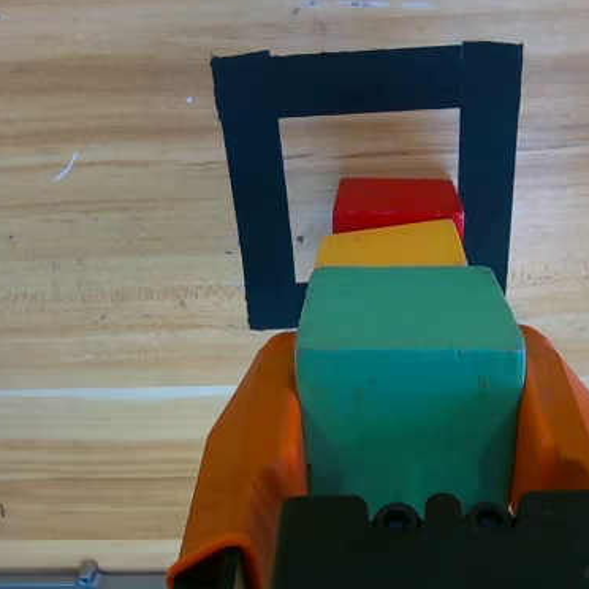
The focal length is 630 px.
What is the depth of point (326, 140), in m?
0.218
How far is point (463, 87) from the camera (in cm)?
20.8
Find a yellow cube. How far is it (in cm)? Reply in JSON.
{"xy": [393, 244], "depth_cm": 16.8}
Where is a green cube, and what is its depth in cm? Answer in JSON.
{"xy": [407, 383], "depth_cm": 11.3}
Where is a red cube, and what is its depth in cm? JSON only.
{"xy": [399, 201], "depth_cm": 19.7}
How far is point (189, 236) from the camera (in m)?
0.236
